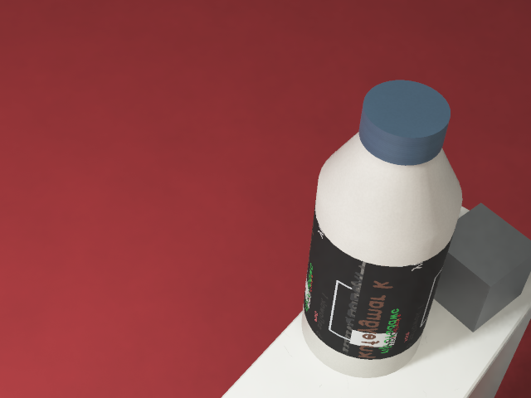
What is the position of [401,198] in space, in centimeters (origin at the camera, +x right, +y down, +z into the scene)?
(4.7, 0.0, 29.9)

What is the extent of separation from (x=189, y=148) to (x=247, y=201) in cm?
8.1

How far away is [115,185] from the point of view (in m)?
0.731

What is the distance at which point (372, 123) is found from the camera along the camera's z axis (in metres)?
0.287

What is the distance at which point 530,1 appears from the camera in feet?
3.095

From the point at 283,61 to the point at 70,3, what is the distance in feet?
0.792

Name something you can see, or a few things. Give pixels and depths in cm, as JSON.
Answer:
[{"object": "bottle", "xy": [381, 233], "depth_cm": 30.4}]

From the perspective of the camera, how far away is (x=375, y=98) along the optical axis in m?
0.296

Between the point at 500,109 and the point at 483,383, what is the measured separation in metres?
0.416

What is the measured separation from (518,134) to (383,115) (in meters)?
0.541

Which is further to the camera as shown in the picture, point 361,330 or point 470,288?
point 470,288

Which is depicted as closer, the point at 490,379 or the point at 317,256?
the point at 317,256

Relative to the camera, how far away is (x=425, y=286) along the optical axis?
0.332 meters

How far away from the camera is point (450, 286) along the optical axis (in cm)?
38.7

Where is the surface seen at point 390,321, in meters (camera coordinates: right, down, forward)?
(0.050, 0.049, 0.340)

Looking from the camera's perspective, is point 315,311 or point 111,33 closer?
point 315,311

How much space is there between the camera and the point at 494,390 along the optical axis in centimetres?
46.7

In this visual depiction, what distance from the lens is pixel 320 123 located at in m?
0.794
